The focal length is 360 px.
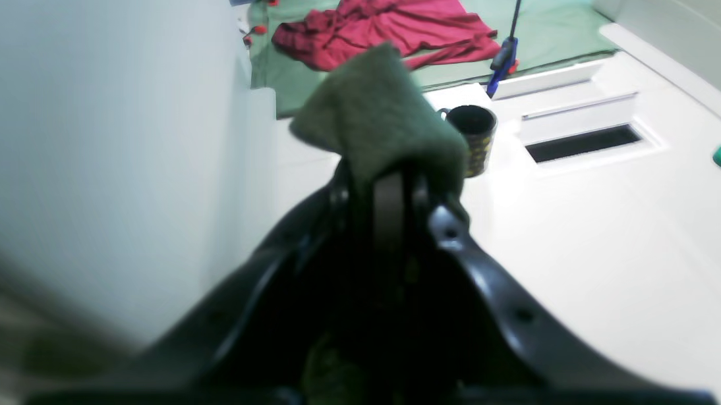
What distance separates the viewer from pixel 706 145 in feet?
1.820

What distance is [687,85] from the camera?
2.116 feet

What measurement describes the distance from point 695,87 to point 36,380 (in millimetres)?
1146

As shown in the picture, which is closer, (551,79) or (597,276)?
(597,276)

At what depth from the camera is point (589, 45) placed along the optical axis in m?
0.762

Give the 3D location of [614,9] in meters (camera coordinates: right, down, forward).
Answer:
(0.590, -0.449, 0.795)

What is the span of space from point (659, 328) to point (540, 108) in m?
0.425

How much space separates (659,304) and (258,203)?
581mm

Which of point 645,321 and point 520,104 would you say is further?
point 520,104

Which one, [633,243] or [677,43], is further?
[677,43]

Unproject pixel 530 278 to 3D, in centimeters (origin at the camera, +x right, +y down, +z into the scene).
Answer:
(23.0, 10.3, 47.4)

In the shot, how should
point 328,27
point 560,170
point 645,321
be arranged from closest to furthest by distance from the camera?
point 645,321 < point 560,170 < point 328,27

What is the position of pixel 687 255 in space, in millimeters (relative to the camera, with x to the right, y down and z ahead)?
(436, 70, 456)

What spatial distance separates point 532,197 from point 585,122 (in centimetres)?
19.6

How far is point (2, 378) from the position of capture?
480 mm

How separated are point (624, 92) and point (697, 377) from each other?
0.514 m

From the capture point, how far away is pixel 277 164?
2.137ft

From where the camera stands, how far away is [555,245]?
49.8cm

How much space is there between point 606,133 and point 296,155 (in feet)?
1.808

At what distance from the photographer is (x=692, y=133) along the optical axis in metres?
0.575

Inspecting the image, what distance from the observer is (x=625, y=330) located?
414 millimetres

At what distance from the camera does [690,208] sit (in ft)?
1.622

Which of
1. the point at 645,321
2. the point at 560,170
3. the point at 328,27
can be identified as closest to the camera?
the point at 645,321
